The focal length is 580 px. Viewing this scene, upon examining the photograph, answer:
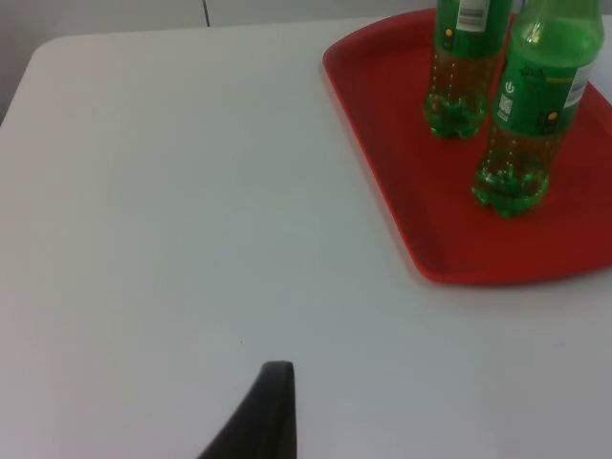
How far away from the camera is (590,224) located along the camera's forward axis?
510 mm

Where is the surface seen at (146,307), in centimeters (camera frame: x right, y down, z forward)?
(-13.0, 5.4, 47.0)

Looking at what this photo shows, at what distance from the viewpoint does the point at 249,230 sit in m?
0.519

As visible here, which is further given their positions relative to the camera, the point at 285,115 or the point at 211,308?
the point at 285,115

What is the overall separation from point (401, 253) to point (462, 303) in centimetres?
6.7

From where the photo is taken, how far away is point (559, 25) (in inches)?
15.25

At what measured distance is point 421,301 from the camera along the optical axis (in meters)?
0.464

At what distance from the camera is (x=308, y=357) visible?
1.430 feet

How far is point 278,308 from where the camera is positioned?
0.465m

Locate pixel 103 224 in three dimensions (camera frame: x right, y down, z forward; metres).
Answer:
(-0.185, -0.014, 0.530)

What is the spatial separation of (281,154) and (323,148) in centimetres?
4.3

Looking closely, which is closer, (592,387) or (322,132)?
(592,387)

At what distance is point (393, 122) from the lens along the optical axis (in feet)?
1.994

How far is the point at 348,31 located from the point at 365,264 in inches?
14.33

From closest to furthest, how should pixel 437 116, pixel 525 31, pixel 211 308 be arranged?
1. pixel 525 31
2. pixel 211 308
3. pixel 437 116

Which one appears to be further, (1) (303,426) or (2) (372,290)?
(2) (372,290)

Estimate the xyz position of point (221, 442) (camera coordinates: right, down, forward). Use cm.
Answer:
(-1.3, 2.9, 8.4)

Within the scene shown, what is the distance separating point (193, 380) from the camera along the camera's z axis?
0.428 metres

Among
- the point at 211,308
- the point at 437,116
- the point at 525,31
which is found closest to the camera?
the point at 525,31

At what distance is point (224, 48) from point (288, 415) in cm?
67.5

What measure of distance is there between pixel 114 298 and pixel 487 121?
399 millimetres

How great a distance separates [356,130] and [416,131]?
63 millimetres

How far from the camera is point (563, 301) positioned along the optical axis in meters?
0.461
